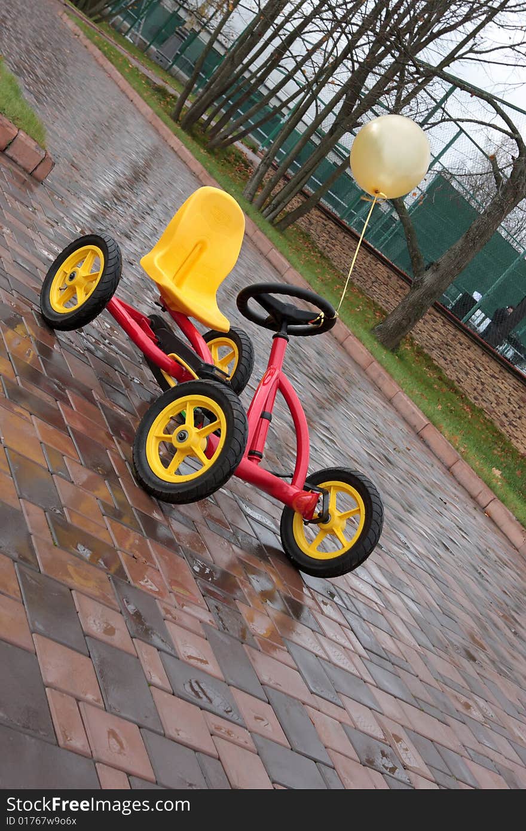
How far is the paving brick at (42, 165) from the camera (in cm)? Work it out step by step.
Endpoints: (51, 157), (35, 180)
True span ≈ 22.7 cm
Apparent span = √((51 - 35)² + (180 - 157)²) = 28 px
Focal length ≈ 790 px
Distance from the camera = focal length × true span / apparent span = 790 × 22.7 / 28 = 640.5 cm
